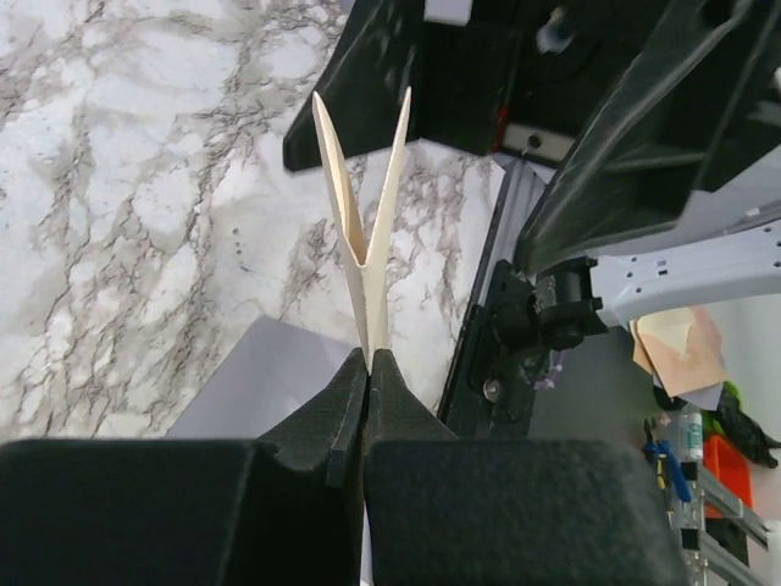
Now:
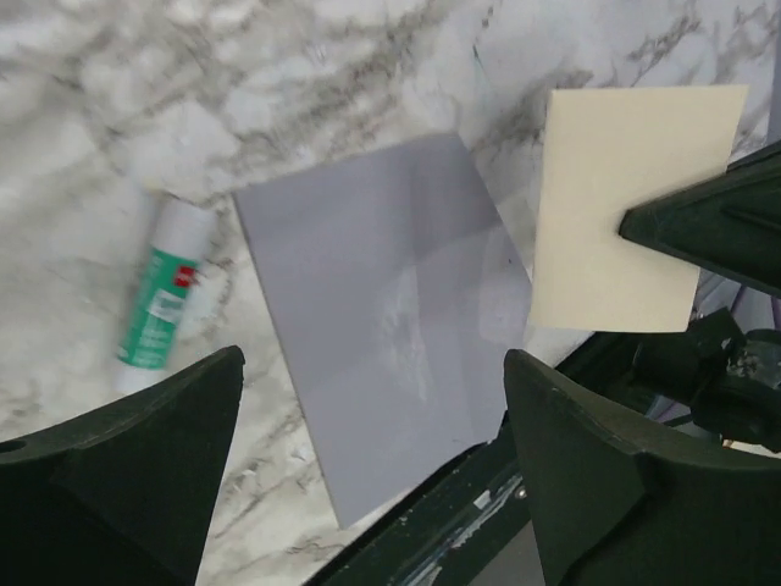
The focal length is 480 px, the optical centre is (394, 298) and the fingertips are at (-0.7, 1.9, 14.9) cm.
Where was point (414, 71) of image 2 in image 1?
[217, 306]
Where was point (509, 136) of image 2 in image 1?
[299, 289]
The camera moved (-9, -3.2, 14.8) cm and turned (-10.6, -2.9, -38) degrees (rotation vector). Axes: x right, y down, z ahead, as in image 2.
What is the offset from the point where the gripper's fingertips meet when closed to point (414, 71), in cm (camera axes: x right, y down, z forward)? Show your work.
In image 1: (217, 306)
Lens distortion: small
Corrected for the turn = (217, 306) rotated by (10.6, 2.9, 38) degrees = (299, 117)
Disparity in x = 299 − 414 = -115 px
Pixels from centre = 299 − 394 = -95 px
Depth = (focal length × move right − pixels from centre × move ahead) / disparity = (480 × (-9) − (-95) × 14.8) / (-115) = (-4320 − (-1406)) / (-115) = -2914 / (-115) = 25.3 cm
Right of the camera = (x − centre x) × depth / focal length = (414 − 394) × 25.3 / 480 = 1.1 cm
Down from the camera = (y − centre y) × depth / focal length = (71 − 298) × 25.3 / 480 = -12.0 cm
From the fingertips = (right, down, depth) − fingertips = (1.1, -12.0, 25.3) − (-0.7, 1.9, 14.9) = (1.8, -13.9, 10.4) cm
Between the fingers? no
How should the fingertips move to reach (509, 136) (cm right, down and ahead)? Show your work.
In image 1: (299, 289)
Lens distortion: small
Corrected for the turn = (299, 289) rotated by (10.6, 2.9, 38) degrees = (375, 155)
Disparity in x = 375 − 509 = -134 px
Pixels from centre = 375 − 394 = -19 px
Depth = (focal length × move right − pixels from centre × move ahead) / disparity = (480 × (-9) − (-19) × 14.8) / (-134) = (-4320 − (-281.2)) / (-134) = -4038.8 / (-134) = 30.1 cm
Right of the camera = (x − centre x) × depth / focal length = (509 − 394) × 30.1 / 480 = 7.2 cm
Down from the camera = (y − centre y) × depth / focal length = (136 − 298) × 30.1 / 480 = -10.2 cm
From the fingertips = (right, down, depth) − fingertips = (7.2, -10.2, 30.1) − (-0.7, 1.9, 14.9) = (7.9, -12.1, 15.2) cm
Between the fingers? no
